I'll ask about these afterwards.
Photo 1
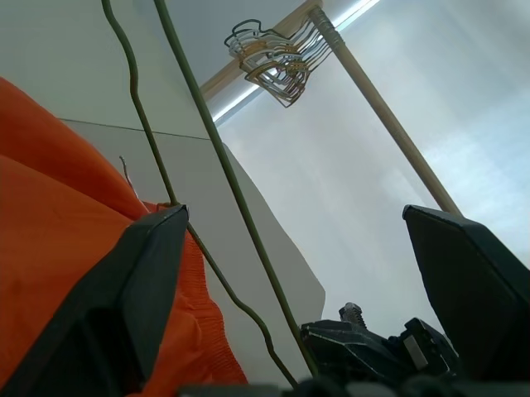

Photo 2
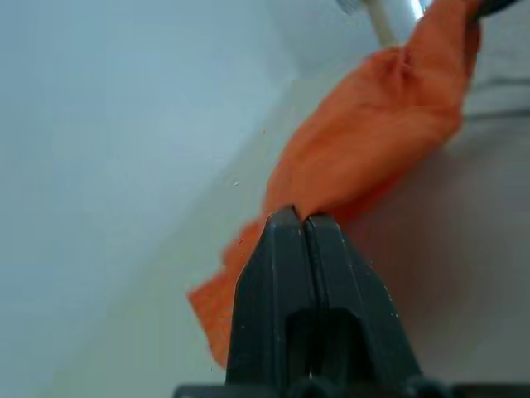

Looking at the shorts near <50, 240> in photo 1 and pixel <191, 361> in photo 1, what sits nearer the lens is the shorts near <50, 240> in photo 1.
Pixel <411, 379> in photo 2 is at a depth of 5.6 centimeters.
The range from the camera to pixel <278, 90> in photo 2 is 84.6 centimeters.
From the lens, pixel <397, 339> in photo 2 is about 5.9 centimeters away.
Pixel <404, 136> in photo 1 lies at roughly 67.5 centimeters from the camera.
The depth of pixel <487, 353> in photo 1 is 6.7 centimeters.
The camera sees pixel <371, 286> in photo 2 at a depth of 6.6 centimeters.
